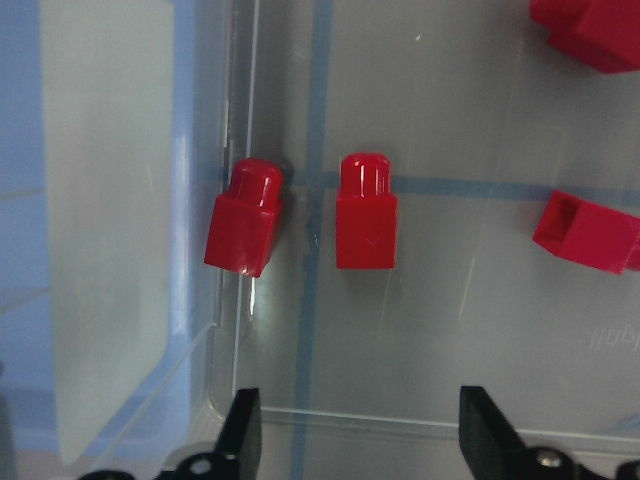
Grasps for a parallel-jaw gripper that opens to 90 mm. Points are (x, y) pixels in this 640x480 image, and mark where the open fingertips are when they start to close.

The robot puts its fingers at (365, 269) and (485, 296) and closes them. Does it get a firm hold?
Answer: No

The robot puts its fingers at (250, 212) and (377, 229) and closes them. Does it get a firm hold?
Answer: No

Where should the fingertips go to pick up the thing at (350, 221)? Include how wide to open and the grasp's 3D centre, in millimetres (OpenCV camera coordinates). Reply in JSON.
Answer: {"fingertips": [[315, 204], [409, 203]], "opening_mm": 53, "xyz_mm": [22, -21, 259]}

